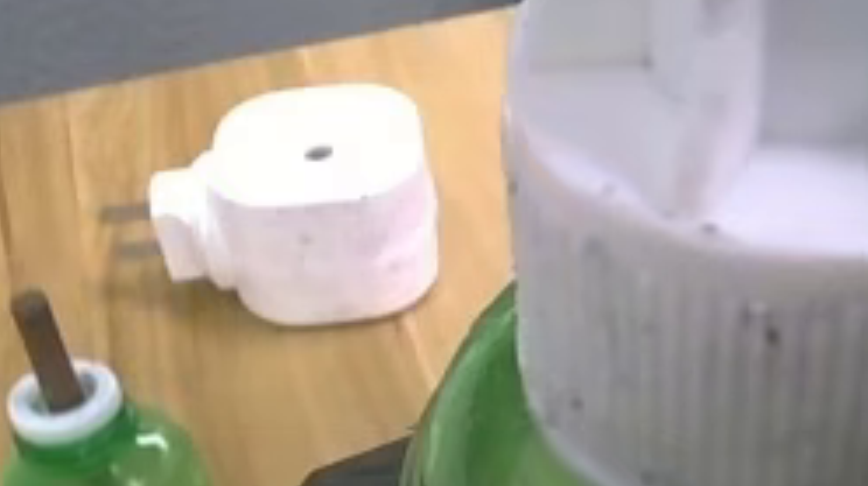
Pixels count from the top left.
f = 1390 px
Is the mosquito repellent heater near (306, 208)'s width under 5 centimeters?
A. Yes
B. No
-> B
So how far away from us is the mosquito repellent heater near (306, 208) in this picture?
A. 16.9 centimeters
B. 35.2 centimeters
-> B
